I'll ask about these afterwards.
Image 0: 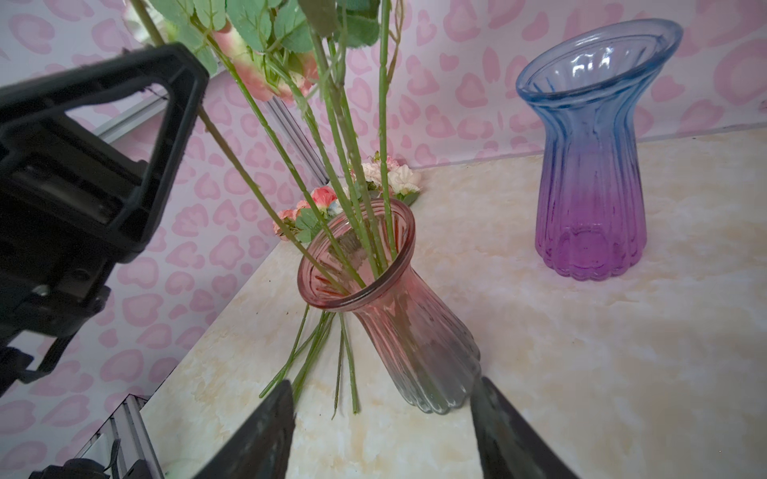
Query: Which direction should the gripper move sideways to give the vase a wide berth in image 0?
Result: left
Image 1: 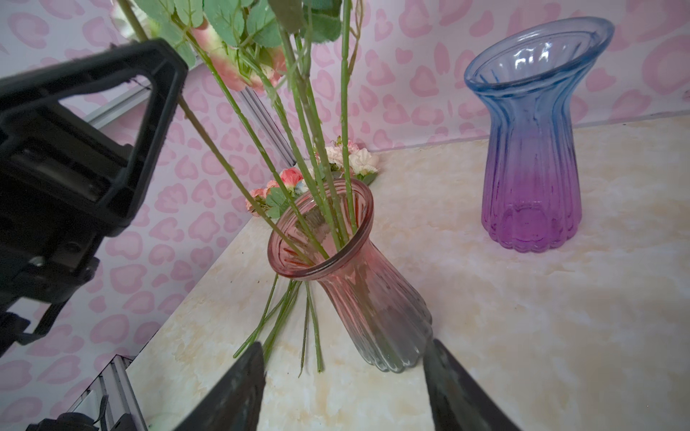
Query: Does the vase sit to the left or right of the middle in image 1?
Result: right
